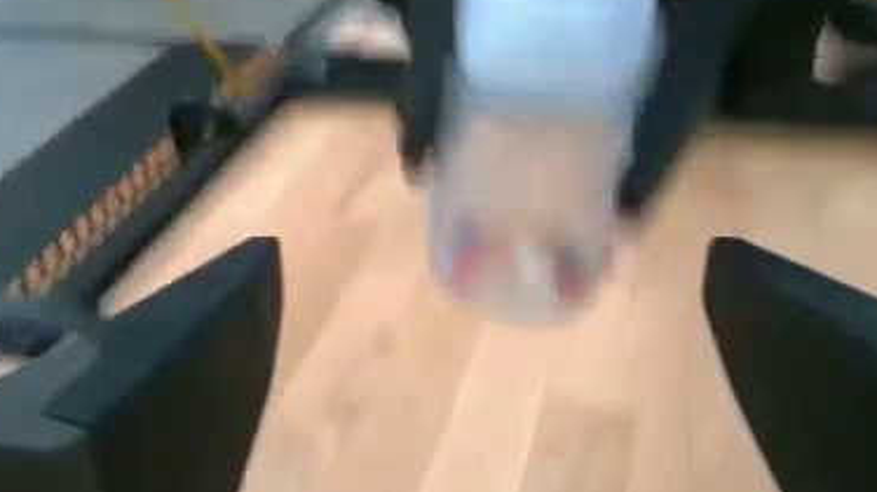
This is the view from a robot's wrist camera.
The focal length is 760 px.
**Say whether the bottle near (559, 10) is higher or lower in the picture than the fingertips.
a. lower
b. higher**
b.

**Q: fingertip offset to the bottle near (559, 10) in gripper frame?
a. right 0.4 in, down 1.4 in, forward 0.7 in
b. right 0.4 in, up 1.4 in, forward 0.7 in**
b.

